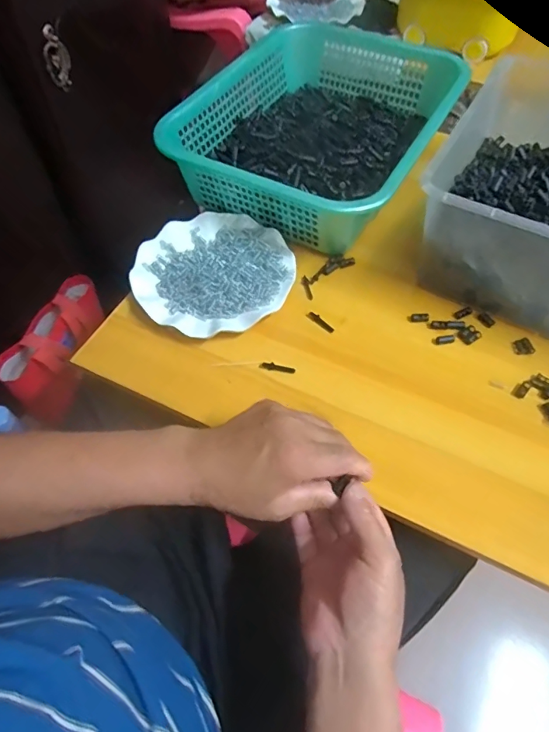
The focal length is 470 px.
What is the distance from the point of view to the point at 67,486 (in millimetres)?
328

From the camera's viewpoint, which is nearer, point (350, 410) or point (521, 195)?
point (350, 410)

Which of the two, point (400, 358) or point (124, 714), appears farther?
point (400, 358)

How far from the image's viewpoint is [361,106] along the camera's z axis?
0.739 m

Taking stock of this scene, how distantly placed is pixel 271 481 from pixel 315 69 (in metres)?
0.703

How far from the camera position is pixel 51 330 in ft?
2.982

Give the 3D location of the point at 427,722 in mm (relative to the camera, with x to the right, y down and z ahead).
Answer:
(109, 254, 335)

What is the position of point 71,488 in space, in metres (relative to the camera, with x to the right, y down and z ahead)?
(-0.141, 0.085, 0.328)

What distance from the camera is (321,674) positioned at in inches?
11.96

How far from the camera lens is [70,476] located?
0.330m

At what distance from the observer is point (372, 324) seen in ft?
1.730

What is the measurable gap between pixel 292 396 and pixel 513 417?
21.8 cm

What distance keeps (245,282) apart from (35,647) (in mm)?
376

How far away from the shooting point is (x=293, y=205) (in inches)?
20.78

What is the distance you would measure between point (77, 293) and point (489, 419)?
78.0 centimetres

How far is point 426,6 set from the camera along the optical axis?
0.839m

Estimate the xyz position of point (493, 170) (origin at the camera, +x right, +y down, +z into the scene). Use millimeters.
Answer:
(262, -233, 562)

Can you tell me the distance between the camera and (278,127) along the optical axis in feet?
2.128

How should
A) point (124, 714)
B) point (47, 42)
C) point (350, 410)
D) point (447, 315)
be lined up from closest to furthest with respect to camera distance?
point (124, 714)
point (350, 410)
point (447, 315)
point (47, 42)

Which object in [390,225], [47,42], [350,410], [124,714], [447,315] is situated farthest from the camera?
[47,42]

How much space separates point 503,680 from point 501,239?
171.3cm
